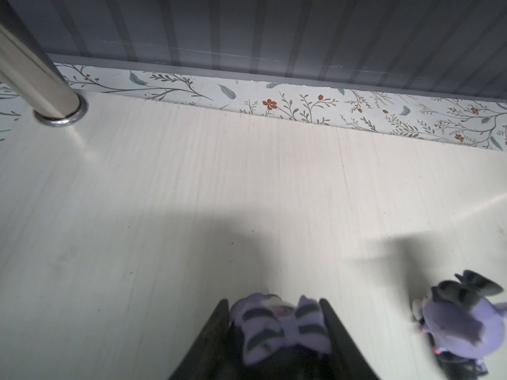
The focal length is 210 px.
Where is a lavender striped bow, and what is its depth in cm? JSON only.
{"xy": [275, 325], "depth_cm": 6.8}
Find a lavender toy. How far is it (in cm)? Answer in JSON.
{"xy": [463, 322], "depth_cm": 10.4}
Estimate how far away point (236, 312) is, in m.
0.073
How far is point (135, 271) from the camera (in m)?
0.118
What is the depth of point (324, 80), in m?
0.360
